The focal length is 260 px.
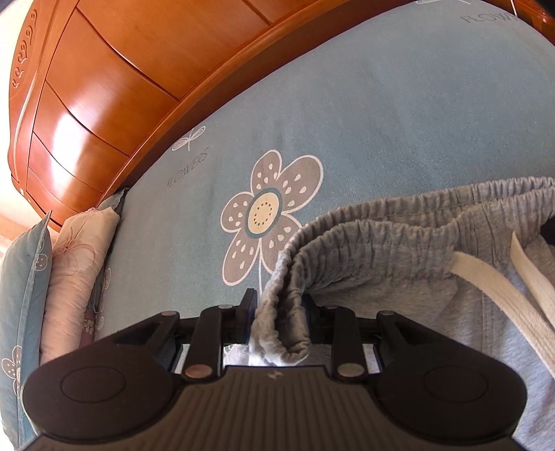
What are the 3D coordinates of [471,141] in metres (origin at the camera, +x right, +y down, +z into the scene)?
(0.155, -0.072, 0.151)

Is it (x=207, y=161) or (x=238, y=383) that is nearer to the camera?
(x=238, y=383)

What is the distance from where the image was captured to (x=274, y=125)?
0.322 meters

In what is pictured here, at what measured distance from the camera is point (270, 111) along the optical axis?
0.343 meters

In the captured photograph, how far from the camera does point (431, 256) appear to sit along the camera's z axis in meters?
0.115

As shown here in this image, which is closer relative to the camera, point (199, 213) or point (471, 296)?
point (471, 296)

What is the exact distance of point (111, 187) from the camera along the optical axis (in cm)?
70.3

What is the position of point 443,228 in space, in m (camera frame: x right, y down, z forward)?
(0.085, -0.002, 0.111)

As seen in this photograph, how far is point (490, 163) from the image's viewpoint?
0.137 meters

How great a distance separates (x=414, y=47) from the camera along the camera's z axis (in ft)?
0.708

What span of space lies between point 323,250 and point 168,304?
0.283 meters

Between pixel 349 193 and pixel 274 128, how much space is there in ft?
0.529

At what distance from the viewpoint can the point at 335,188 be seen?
22.4 centimetres

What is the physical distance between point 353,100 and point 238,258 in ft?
0.698

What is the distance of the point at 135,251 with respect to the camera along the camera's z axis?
1.587 feet

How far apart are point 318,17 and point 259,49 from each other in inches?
4.46

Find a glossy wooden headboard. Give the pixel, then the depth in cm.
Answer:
(104, 87), 43.0 cm

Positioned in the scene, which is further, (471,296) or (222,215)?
(222,215)

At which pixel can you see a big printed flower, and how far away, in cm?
(269, 208), 27.0 cm
